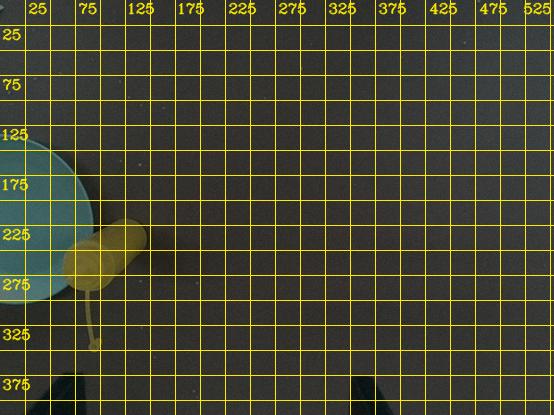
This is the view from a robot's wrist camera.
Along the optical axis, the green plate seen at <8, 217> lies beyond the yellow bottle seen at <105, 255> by 12.4 cm.
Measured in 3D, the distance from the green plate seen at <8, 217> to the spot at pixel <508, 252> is 60.6 cm.
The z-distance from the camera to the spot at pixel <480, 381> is 58.7 cm.
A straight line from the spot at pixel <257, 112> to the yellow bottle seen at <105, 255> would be 23.8 cm long.
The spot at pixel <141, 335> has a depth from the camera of 55.1 cm.
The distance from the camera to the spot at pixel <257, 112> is 52.0 cm.
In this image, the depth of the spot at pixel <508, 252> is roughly 56.4 cm.
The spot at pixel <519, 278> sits 57.0 cm from the camera.
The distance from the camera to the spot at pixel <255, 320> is 55.6 cm.
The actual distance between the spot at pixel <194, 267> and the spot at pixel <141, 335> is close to 11.2 cm.
